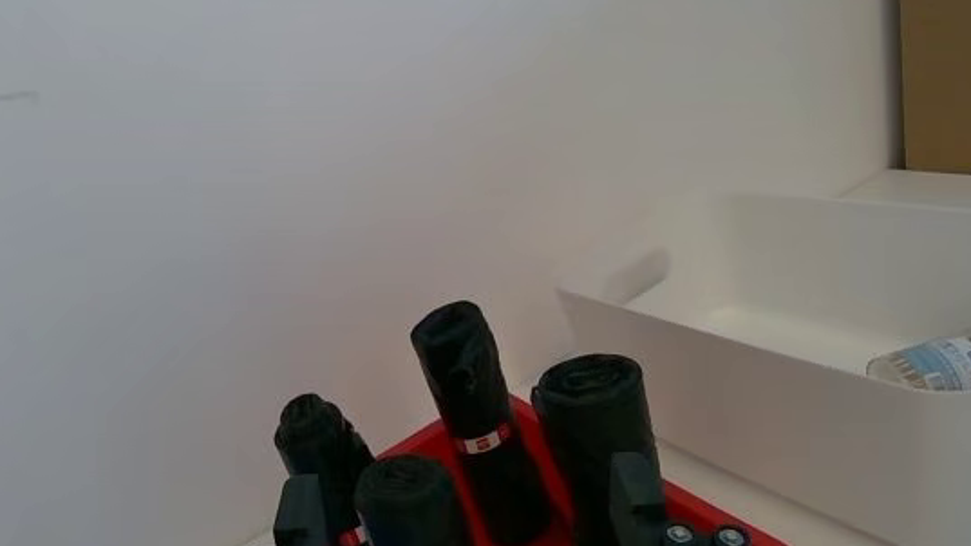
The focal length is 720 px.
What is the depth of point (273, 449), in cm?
53.7
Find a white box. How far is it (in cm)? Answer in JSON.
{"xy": [753, 304], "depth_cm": 60.8}
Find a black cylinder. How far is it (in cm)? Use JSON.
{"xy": [452, 340], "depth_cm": 39.4}
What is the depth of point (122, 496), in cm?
48.8
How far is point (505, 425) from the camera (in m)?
0.42
